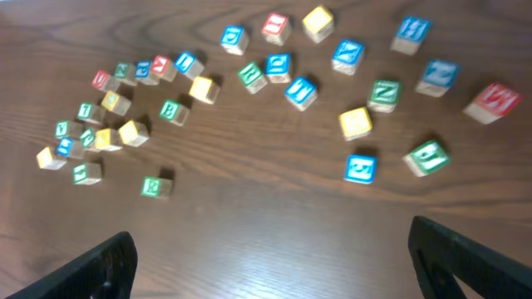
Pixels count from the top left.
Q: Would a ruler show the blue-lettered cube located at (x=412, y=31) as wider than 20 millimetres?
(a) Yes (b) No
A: (a) Yes
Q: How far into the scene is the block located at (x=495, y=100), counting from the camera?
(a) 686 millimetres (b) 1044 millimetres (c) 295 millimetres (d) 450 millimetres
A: (c) 295 millimetres
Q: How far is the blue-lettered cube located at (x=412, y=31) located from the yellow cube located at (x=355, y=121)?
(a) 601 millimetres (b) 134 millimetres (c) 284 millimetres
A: (b) 134 millimetres
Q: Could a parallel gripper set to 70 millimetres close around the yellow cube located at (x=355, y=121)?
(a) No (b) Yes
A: (b) Yes
